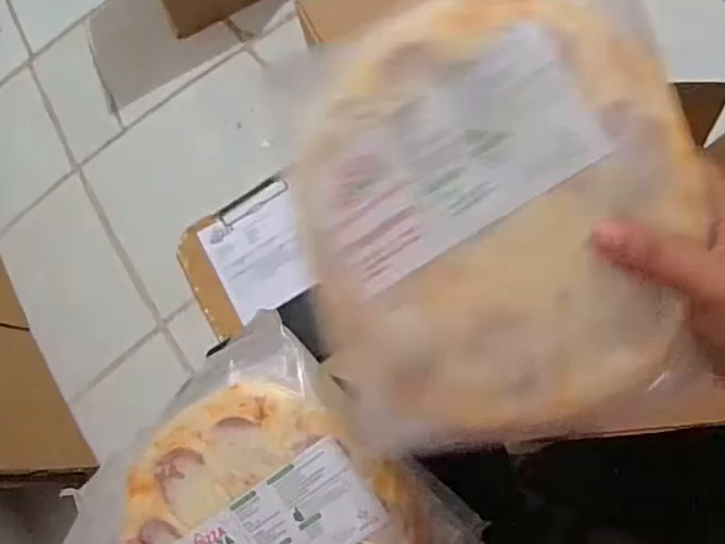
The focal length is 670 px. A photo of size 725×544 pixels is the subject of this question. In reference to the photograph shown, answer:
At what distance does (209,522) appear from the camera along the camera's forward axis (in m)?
0.423

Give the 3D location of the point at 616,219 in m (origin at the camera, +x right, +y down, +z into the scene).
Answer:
(0.103, -0.022, 0.258)

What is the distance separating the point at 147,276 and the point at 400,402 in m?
0.537

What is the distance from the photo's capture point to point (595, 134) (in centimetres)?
25.6

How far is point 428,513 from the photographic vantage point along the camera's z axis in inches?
16.67

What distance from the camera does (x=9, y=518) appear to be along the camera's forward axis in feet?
2.165

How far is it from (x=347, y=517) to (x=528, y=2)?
32.4cm

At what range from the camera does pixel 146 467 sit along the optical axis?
1.430ft

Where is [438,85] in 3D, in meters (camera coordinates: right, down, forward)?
(0.033, -0.085, 0.296)

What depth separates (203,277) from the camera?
0.784m

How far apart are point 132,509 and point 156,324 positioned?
37.6 centimetres

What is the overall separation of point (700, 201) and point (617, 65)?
2.57 inches

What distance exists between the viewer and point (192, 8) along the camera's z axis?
2.999 ft

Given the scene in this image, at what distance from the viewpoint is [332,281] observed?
1.163 feet

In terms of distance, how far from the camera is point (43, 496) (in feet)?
2.196

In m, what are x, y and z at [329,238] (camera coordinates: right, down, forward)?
(-0.017, -0.017, 0.348)
